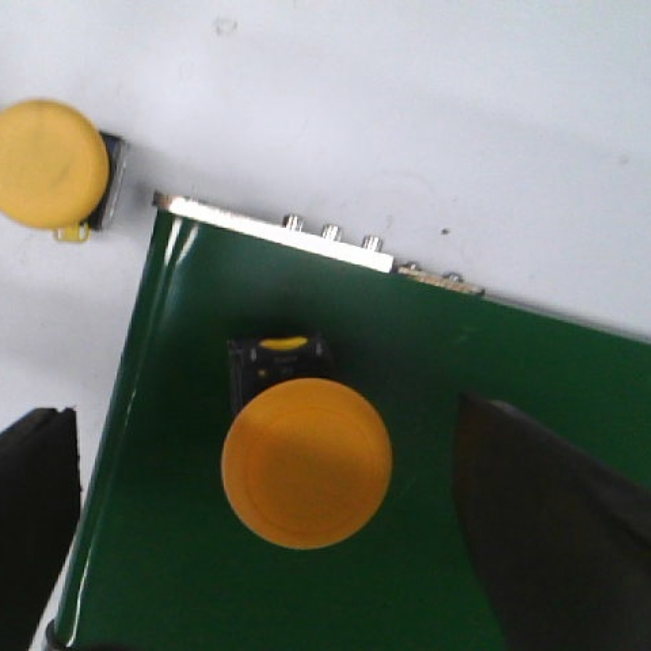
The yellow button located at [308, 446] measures 4 cm across.
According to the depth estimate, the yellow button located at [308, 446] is 16 cm from the camera.
